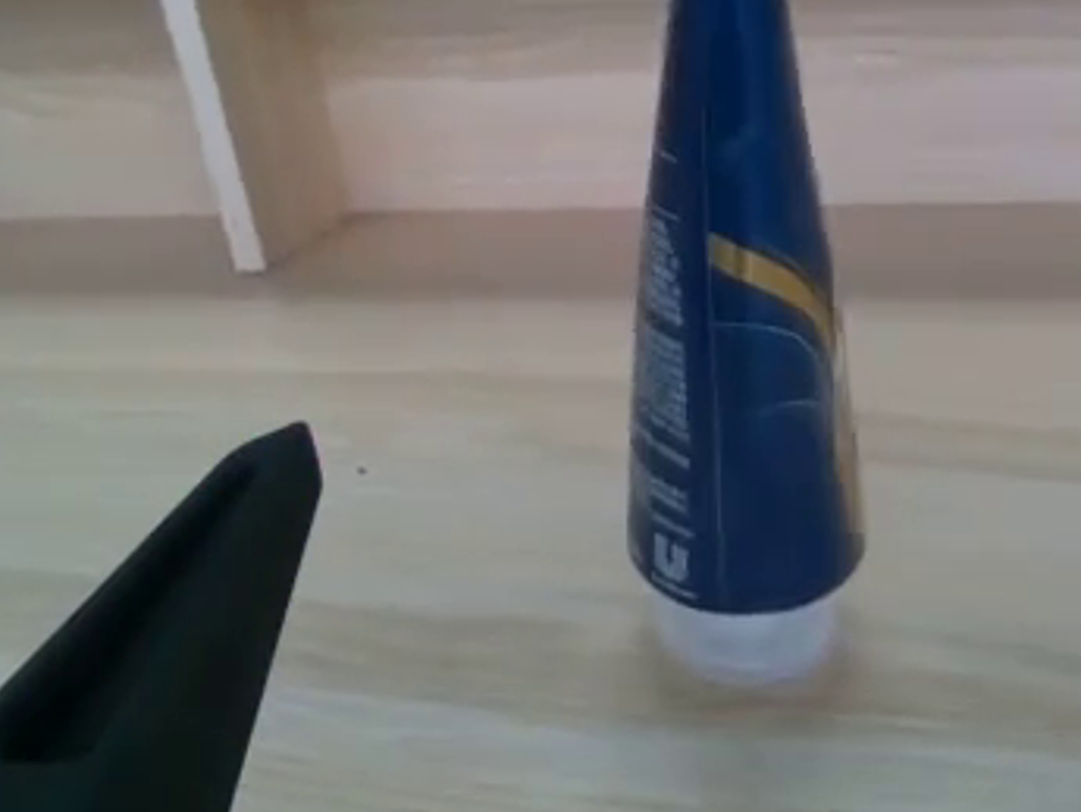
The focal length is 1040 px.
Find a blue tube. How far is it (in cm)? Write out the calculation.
Location: (747, 462)
Edges: (637, 304), (835, 304)
Size in pixels = 835 − 637 = 198 px
Real size ≈ 3.6 cm
Depth = focal length × real size / size in pixels = 1040 × 3.6 / 198 = 18.9 cm
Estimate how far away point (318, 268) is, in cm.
52.9
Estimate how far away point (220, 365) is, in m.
0.433
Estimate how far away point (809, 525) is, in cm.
21.4
